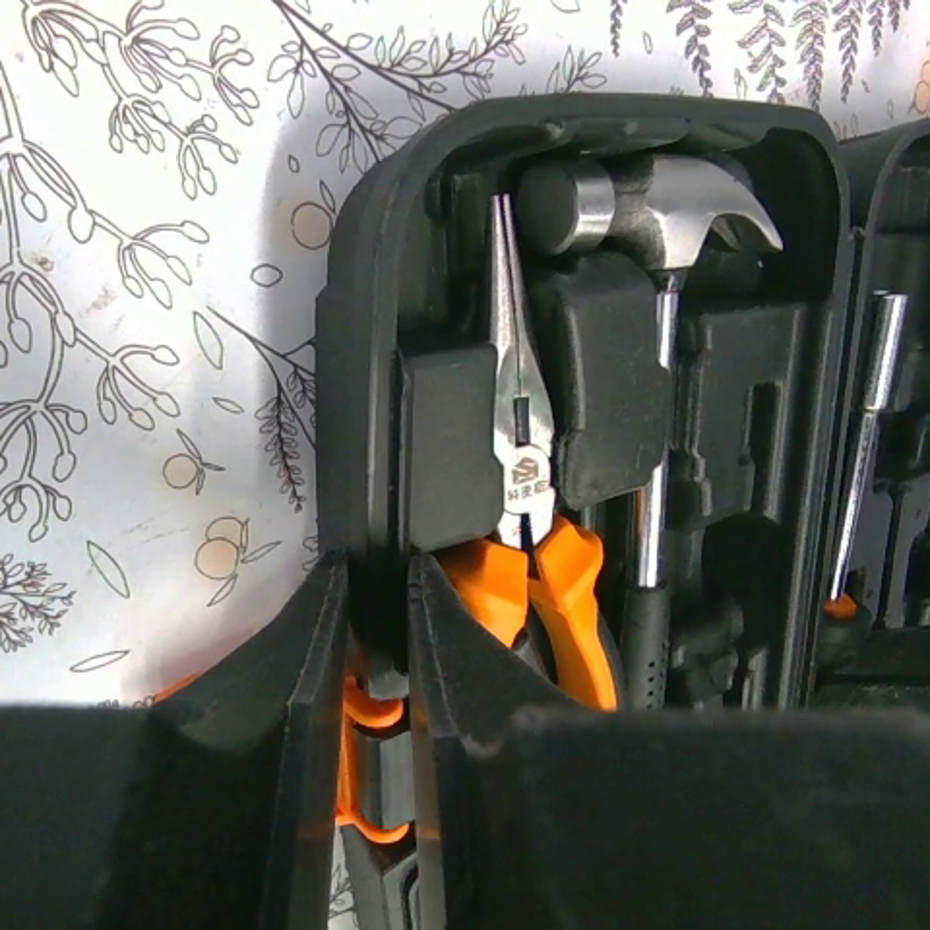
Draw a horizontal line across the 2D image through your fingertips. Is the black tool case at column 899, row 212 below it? No.
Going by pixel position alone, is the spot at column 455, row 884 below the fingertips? Yes.
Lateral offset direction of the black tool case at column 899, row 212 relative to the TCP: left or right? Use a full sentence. With the gripper as reference, the black tool case at column 899, row 212 sits to the right.
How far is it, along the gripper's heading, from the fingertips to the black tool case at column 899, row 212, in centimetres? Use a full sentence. Counting only the direction the gripper points, the black tool case at column 899, row 212 is ahead of the jaw tips by 13.2 centimetres.
